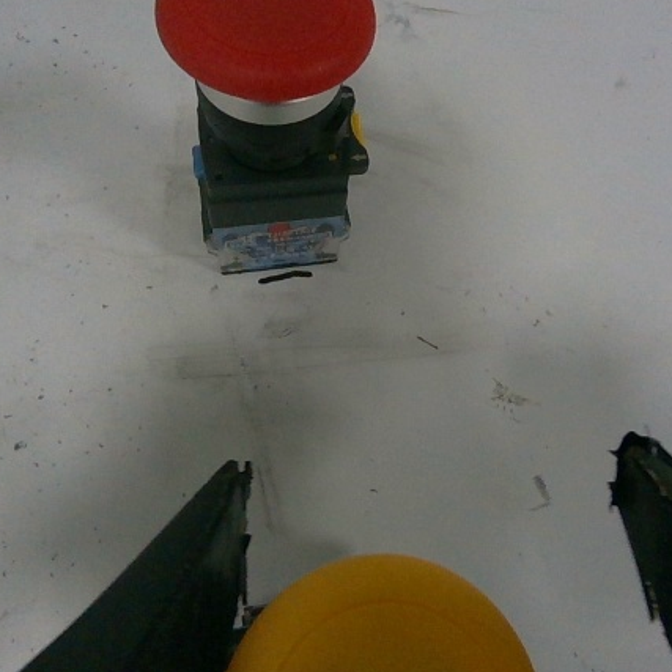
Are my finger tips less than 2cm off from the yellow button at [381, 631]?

no

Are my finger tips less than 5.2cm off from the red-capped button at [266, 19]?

no

